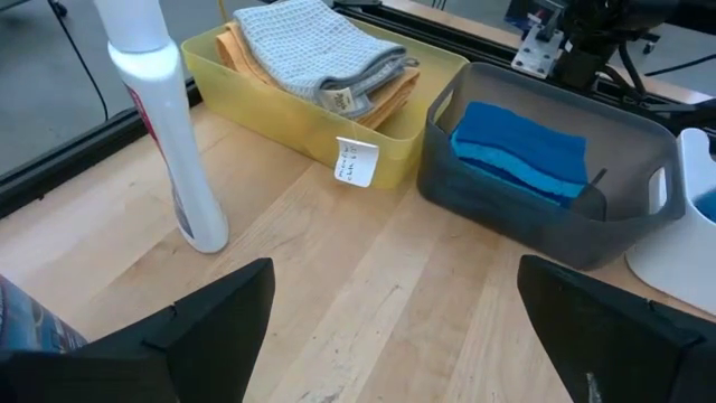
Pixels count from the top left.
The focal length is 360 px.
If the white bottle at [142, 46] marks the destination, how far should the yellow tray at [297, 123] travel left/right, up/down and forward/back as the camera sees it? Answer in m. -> Left: 0.045m, then up: 0.000m, then back: 0.166m.
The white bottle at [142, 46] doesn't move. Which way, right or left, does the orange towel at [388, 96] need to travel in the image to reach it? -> Left.
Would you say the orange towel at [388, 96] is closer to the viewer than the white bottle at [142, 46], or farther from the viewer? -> Farther.
